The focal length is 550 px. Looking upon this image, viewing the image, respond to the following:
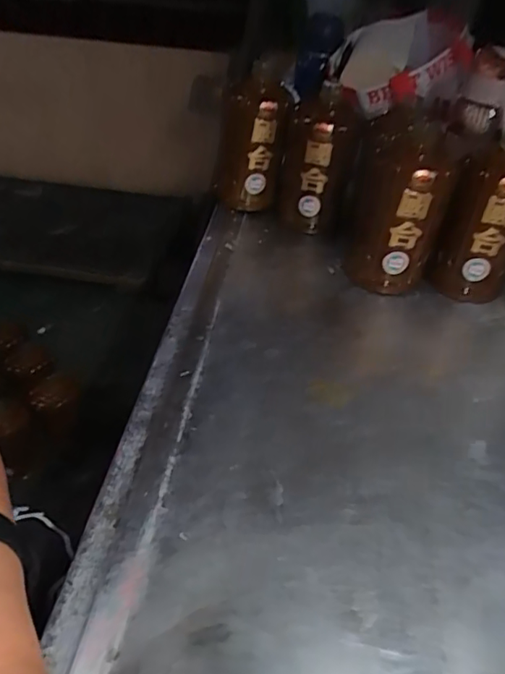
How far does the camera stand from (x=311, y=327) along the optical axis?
1.864 feet

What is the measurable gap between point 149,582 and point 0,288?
1.578m

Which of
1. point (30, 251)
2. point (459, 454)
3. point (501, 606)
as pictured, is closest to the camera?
point (501, 606)

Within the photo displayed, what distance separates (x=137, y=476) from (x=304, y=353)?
0.207 metres

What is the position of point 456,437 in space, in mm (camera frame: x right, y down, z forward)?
(174, 85, 465)

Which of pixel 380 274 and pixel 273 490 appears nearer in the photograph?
pixel 273 490

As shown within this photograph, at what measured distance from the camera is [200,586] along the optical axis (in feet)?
1.147

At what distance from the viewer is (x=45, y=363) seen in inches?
45.15

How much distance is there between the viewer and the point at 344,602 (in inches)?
13.80

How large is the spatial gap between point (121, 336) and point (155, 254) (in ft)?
0.947

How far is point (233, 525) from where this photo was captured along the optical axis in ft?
1.260

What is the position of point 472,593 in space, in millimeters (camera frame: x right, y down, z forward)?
(146, 171, 365)

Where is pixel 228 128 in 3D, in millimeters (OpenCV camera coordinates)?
(-32, -274, 713)

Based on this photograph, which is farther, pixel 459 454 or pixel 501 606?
pixel 459 454

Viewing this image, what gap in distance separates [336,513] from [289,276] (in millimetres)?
323

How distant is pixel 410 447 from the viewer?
17.77 inches

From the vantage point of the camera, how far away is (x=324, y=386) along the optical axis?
1.639 ft

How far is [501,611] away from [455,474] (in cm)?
10.4

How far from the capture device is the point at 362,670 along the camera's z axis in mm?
321

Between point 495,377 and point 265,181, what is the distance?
15.03 inches

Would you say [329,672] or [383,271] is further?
[383,271]

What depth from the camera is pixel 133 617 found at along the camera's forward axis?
328mm

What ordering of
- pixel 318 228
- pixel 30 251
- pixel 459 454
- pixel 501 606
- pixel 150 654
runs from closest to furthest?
pixel 150 654 → pixel 501 606 → pixel 459 454 → pixel 318 228 → pixel 30 251
